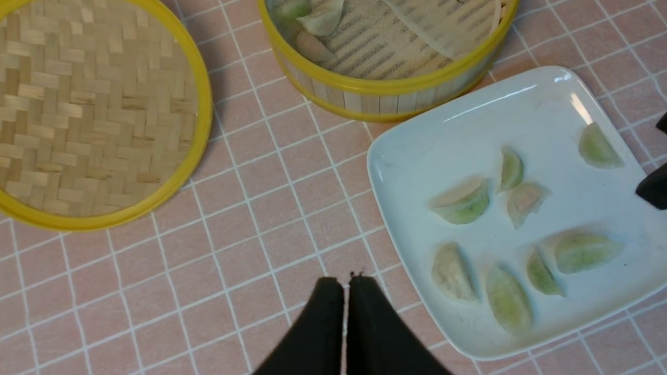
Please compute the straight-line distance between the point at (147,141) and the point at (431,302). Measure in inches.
13.0 inches
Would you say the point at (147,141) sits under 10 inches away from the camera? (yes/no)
no
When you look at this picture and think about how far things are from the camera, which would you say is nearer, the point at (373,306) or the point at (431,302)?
the point at (373,306)
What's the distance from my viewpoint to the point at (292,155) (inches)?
19.5 inches
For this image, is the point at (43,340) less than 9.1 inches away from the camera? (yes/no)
no
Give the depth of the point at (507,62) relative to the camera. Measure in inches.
20.1 inches
